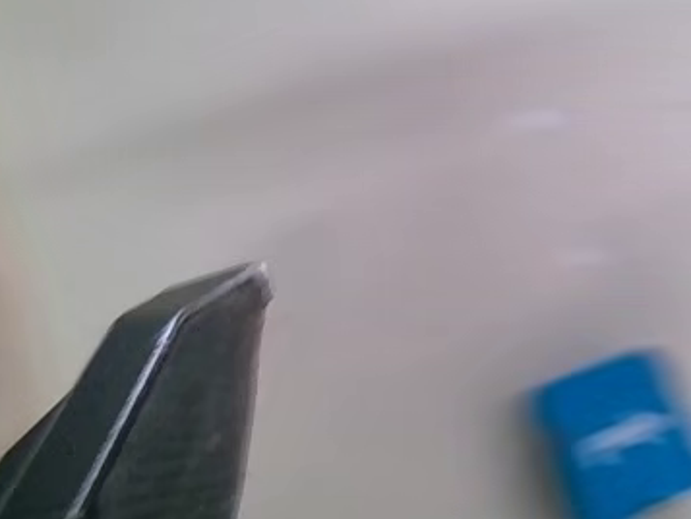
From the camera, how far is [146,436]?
0.221 ft

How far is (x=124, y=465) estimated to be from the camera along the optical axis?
6.5 cm

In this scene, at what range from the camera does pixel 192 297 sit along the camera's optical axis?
0.270 feet

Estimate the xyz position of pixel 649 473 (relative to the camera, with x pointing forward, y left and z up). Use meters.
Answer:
(0.133, -0.055, -0.039)

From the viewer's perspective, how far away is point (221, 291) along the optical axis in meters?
0.087

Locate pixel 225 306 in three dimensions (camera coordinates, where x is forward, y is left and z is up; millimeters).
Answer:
(87, 13, -5)

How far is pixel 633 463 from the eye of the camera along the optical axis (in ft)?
0.440

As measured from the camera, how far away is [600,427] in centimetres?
13.7

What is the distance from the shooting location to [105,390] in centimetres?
6.8

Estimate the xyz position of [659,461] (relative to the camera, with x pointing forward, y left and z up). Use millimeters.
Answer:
(134, -57, -37)

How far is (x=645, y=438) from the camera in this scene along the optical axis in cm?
13.6

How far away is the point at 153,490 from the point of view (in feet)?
0.224
